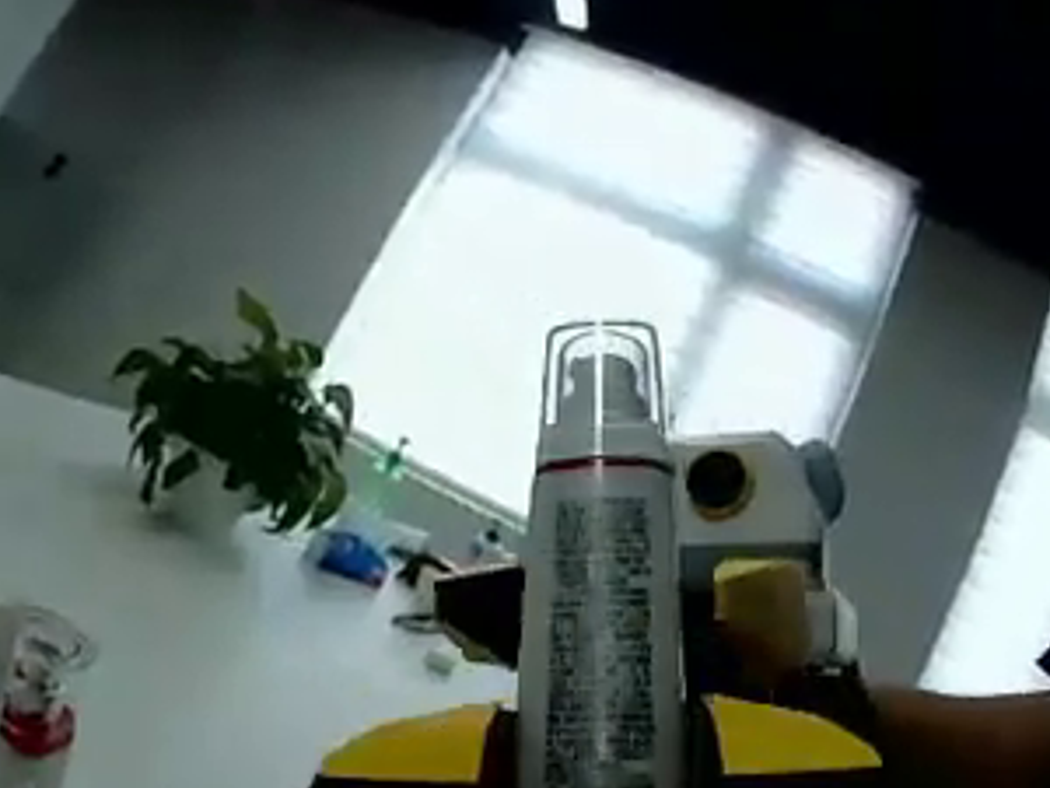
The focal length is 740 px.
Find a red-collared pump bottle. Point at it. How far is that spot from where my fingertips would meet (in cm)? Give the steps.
Where the fingertips would meet: at (545, 651), depth ~ 12.4 cm
Red-collared pump bottle: at (603, 674), depth ~ 10.8 cm
Forward = object depth - fingertip depth = 10.8 - 12.4 = -1.6 cm
Right of the fingertips ~ 0.9 cm
Down from the fingertips ~ -0.3 cm
Straight-line distance = sqrt(forward**2 + right**2 + down**2) = sqrt((-1.6)**2 + 0.9**2 + (-0.3)**2) = 1.9 cm
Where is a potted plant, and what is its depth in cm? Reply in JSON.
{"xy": [253, 418], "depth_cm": 98.7}
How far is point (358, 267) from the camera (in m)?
2.671
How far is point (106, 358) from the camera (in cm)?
264.2
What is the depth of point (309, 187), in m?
2.763
